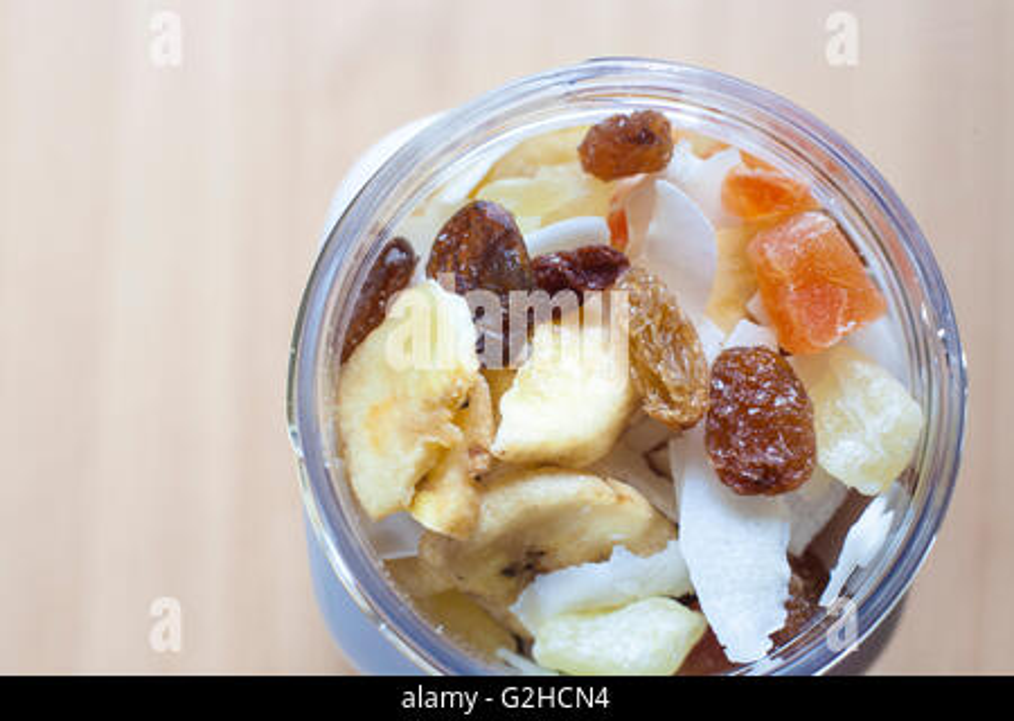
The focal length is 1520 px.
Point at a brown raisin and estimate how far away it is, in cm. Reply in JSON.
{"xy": [485, 269], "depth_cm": 17.5}
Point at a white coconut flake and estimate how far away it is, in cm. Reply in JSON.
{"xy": [733, 555], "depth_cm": 17.4}
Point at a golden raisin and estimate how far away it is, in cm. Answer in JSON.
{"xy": [663, 352], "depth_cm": 17.6}
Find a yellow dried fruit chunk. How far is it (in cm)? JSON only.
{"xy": [620, 641], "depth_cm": 17.2}
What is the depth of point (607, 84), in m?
0.19
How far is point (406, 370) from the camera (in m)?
0.17
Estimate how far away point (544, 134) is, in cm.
19.5
